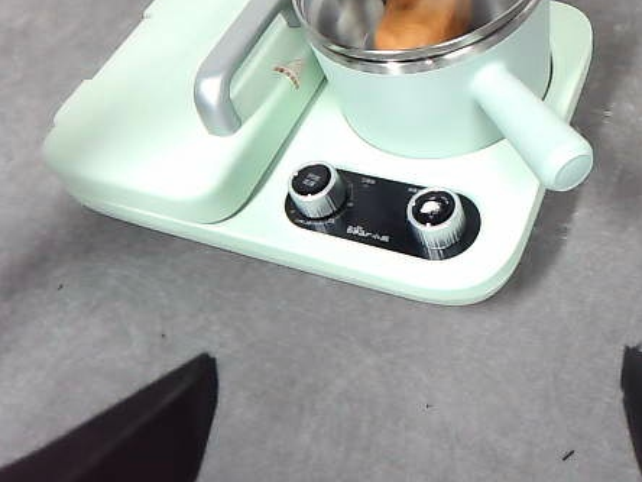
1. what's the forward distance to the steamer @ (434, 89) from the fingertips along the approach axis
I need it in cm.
27.3 centimetres along the approach axis.
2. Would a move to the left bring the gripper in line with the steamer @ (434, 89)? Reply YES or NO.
NO
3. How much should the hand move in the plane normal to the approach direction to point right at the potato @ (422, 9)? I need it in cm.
It's 0.4 centimetres right and 4.6 centimetres up in the gripper's frame.
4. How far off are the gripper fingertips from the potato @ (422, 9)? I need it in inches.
approx 12.2 inches
